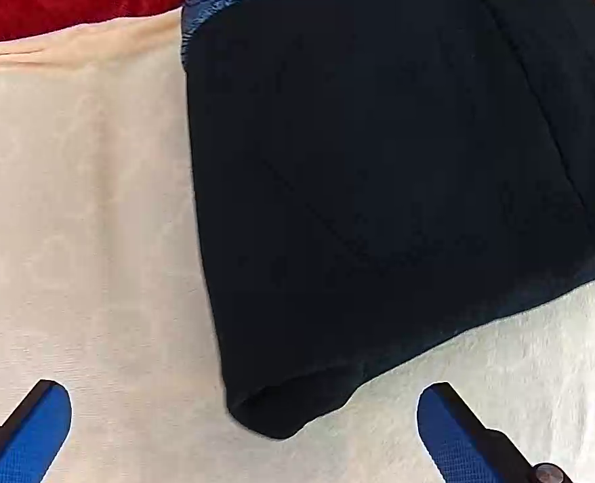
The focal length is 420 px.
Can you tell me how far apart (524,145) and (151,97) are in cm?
21.9

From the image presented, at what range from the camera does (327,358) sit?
0.450ft

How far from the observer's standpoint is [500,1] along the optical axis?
0.18 m

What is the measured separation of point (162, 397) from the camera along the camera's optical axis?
203 mm

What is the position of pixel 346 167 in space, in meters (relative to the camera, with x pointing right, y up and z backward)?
(0.019, 0.028, -0.159)

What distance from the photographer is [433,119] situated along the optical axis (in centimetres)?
16.8

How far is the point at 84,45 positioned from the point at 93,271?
16.7cm

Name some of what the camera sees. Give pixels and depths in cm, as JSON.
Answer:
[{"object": "black pants", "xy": [408, 181], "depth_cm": 16.0}, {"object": "peach towel", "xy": [0, 222], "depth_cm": 21.2}]

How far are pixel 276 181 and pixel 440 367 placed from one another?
4.88 inches

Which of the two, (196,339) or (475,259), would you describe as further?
(196,339)

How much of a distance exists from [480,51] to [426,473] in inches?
8.36

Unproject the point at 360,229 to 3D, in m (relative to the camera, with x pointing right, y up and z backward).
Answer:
(0.023, 0.005, -0.153)

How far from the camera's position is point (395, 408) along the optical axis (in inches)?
7.50

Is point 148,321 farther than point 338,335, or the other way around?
point 148,321

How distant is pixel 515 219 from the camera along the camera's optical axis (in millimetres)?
160

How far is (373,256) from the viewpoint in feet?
0.49

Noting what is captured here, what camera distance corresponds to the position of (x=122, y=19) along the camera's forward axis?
0.24 metres
